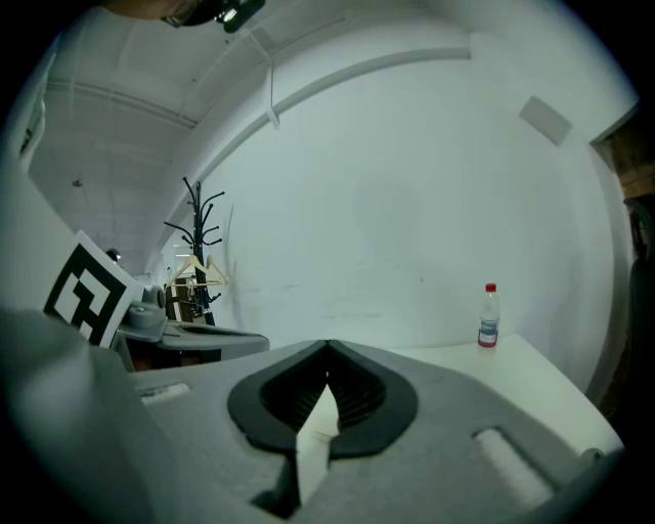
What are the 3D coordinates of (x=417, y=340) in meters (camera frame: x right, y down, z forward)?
(0.345, 0.310, 0.507)

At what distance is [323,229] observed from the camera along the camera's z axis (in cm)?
67.2

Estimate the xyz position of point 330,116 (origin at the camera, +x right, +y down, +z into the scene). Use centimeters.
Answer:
(1.4, -75.6, 63.7)

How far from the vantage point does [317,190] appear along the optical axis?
0.678 metres

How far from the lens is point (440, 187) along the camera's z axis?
0.464 m

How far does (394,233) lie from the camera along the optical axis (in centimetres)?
54.8

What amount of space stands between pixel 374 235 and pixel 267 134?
98.0cm

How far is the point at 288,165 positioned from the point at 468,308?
1050 millimetres

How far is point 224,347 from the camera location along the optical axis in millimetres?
101

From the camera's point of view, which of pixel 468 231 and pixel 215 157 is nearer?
pixel 468 231

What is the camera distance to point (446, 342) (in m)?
0.455

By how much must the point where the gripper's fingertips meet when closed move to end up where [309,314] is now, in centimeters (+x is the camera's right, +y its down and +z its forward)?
(-7.9, 21.1, 61.0)

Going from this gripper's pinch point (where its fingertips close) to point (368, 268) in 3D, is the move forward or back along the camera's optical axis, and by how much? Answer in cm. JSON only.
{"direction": "forward", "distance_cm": 48.7}

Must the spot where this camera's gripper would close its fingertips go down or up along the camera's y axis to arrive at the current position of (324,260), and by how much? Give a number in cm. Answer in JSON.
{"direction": "up", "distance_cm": 5.1}

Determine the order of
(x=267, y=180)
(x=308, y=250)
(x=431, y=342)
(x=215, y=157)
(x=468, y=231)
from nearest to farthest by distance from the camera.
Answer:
(x=468, y=231), (x=431, y=342), (x=308, y=250), (x=267, y=180), (x=215, y=157)

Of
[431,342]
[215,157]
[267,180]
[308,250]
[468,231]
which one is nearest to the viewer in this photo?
[468,231]

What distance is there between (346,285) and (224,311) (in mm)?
1071

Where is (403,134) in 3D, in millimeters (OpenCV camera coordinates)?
(320, -526, 502)

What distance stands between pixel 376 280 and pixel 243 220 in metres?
0.884

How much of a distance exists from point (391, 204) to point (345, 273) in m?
0.332

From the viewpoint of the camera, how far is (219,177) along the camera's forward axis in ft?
3.595

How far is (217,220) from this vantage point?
3.580ft

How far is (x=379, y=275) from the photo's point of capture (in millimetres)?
577

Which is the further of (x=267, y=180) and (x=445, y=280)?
(x=267, y=180)

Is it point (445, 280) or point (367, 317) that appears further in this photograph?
point (367, 317)

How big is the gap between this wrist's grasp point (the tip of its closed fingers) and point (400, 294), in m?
0.524

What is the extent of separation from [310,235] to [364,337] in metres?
0.505
